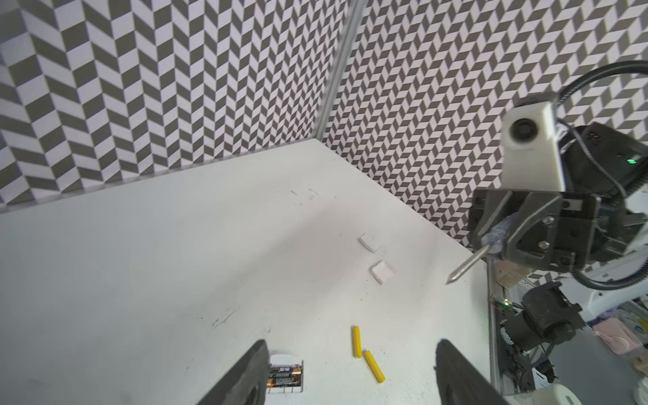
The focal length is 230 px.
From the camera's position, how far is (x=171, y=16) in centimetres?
35.1

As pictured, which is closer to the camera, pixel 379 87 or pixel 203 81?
pixel 203 81

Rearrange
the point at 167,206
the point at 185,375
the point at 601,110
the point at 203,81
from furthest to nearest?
the point at 601,110 → the point at 203,81 → the point at 167,206 → the point at 185,375

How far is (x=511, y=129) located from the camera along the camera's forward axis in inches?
8.43

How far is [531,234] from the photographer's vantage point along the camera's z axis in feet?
0.650

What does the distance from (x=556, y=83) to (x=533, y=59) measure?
75 mm

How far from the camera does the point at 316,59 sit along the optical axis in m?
0.667

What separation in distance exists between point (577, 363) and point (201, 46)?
1.026m

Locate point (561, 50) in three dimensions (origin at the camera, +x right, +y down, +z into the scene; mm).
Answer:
(474, -355, 506)

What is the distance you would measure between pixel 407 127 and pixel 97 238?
0.734m

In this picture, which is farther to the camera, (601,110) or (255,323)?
(601,110)

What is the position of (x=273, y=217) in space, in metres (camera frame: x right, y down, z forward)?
(-0.153, -0.004, 0.478)

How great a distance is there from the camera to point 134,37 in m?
0.330

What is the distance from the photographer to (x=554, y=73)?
0.525m

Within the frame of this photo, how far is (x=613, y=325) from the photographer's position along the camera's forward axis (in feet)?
2.161

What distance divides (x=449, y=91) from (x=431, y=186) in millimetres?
259

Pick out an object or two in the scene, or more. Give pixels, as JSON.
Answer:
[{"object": "screwdriver", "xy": [468, 263]}]

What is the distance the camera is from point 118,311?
27.0 cm
